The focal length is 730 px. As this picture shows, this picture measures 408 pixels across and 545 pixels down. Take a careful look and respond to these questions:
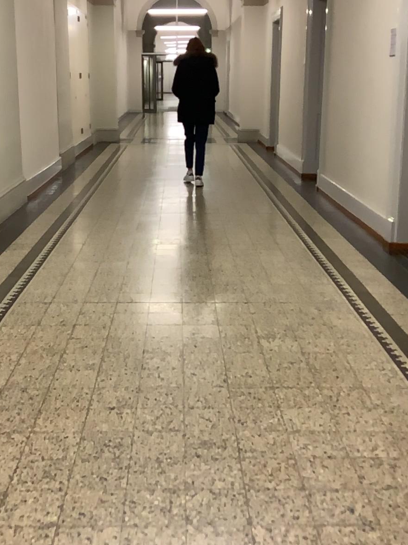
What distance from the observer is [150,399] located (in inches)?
125

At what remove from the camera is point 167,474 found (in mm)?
2618

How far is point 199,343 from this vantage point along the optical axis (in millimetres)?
3808

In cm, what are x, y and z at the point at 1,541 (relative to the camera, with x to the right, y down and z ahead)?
(-60, 80, 225)

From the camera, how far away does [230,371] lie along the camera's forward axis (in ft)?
11.4

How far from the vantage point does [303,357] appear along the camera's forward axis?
3656 millimetres

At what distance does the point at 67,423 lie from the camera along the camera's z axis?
9.74 feet

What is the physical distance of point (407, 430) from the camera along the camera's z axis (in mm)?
2950

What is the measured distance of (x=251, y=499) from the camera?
2476 millimetres

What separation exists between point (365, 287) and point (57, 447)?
2.59 m

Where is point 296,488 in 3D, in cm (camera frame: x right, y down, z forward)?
(31, 72, 254)

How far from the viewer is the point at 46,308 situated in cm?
427

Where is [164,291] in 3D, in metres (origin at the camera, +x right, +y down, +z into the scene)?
(-0.25, 0.12, 4.62)
